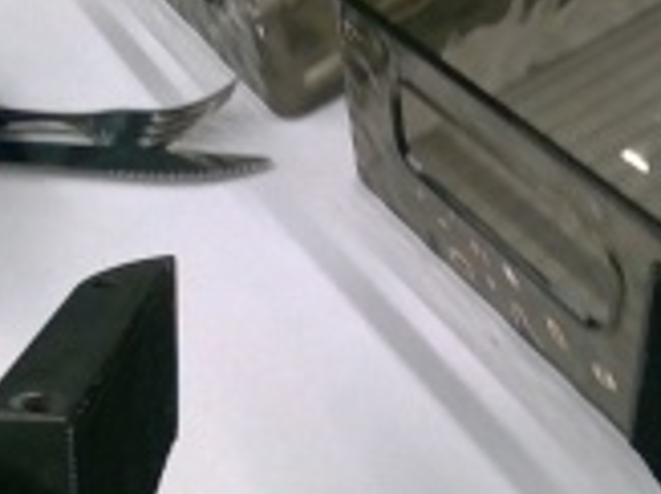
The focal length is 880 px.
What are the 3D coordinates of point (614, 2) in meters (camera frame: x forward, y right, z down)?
(0.324, 0.104, -0.090)

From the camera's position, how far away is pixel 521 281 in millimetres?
230

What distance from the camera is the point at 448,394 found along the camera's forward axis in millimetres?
238

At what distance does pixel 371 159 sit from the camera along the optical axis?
28.0 cm

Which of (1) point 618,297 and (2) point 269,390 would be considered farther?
(2) point 269,390

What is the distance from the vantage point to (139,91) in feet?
1.14

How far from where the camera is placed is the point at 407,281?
26.6cm

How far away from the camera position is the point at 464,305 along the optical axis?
0.26m

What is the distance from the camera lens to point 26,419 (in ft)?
0.22

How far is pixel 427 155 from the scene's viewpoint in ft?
0.79

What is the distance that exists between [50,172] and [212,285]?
90 mm

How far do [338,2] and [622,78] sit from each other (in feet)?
0.42

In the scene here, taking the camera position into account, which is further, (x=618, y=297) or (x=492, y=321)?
(x=492, y=321)

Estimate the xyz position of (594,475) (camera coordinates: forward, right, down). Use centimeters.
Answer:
(21.8, 6.5, 5.7)

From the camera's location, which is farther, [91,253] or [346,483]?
[91,253]

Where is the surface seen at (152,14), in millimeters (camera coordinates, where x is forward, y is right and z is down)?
(383, -78, -101)

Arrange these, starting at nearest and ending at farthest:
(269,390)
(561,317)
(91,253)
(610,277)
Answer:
(610,277) → (561,317) → (269,390) → (91,253)

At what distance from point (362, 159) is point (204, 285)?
0.213 ft

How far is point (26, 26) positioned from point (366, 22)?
0.22 meters

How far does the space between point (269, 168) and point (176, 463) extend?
0.12m

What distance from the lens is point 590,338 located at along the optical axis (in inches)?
8.40

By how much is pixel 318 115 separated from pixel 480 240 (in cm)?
10.6

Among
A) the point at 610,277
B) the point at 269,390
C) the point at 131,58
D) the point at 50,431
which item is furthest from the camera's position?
the point at 131,58
